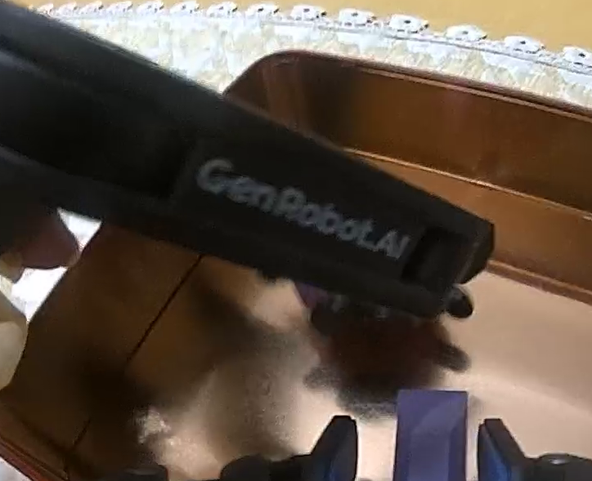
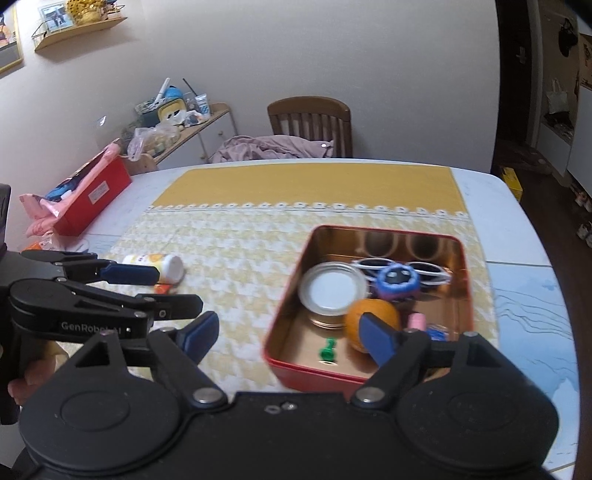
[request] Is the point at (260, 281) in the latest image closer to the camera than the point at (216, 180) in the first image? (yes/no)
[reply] No
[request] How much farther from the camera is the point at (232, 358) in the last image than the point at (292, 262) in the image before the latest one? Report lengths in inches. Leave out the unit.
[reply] 8.3
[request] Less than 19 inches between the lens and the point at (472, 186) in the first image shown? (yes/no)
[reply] Yes
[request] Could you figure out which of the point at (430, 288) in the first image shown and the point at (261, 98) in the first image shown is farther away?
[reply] point at (261, 98) in the first image shown
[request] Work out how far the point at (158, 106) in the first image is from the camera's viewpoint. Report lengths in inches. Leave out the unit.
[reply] 2.7
